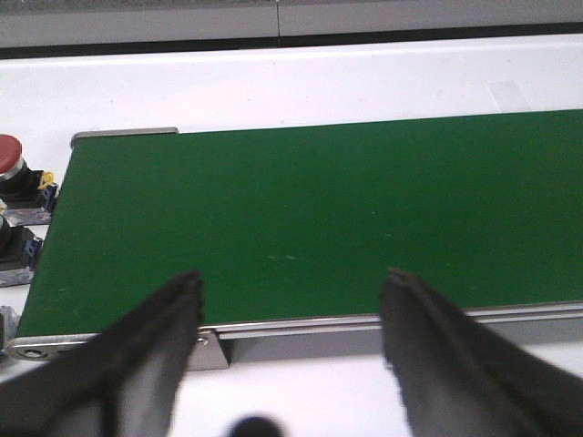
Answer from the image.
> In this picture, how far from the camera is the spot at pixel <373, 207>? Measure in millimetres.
296
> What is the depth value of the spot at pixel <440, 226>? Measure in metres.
0.285
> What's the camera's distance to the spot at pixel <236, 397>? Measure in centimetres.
29.7
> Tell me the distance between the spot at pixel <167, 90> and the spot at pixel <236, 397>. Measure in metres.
0.313
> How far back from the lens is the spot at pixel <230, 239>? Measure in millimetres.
283
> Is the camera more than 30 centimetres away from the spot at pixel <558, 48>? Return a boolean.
True
